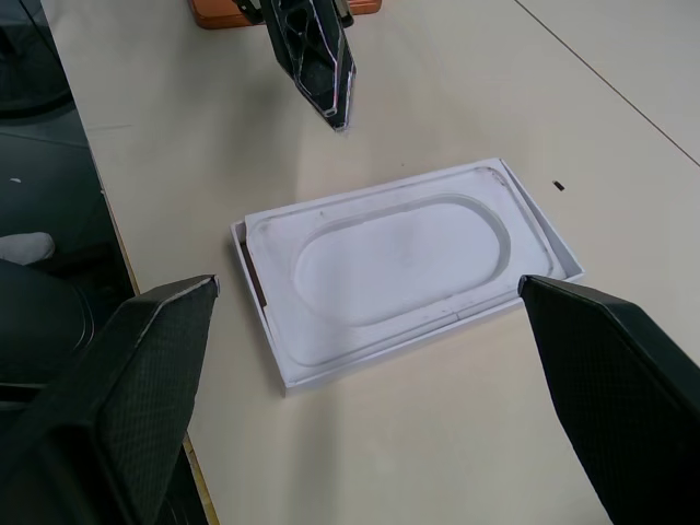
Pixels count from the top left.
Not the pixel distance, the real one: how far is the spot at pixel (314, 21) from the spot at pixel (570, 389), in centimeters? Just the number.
15.7

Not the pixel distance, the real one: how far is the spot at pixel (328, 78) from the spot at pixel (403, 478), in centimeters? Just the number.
17.5

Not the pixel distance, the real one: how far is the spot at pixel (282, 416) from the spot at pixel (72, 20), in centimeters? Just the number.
34.9

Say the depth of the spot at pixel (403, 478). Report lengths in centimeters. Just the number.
19.0

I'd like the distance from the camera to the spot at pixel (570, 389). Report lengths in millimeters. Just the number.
80

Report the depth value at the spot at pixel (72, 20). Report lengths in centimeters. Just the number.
33.5

